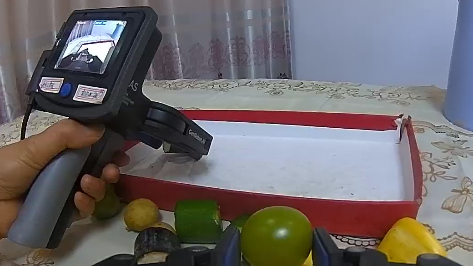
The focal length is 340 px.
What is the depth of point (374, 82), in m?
1.250
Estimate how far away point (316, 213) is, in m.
0.244
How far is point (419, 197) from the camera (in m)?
0.232
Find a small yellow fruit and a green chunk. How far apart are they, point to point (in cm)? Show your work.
Small yellow fruit: at (141, 213), depth ≈ 25.4 cm
Green chunk: at (197, 220), depth ≈ 23.8 cm
Difference across the image ≈ 5.1 cm
Depth difference = 25.4 − 23.8 = 1.6 cm
Total distance = √(difference across the image² + depth difference²) = √(5.1² + 1.6²) = 5.3 cm
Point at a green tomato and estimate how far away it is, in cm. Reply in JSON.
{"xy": [277, 245], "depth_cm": 13.1}
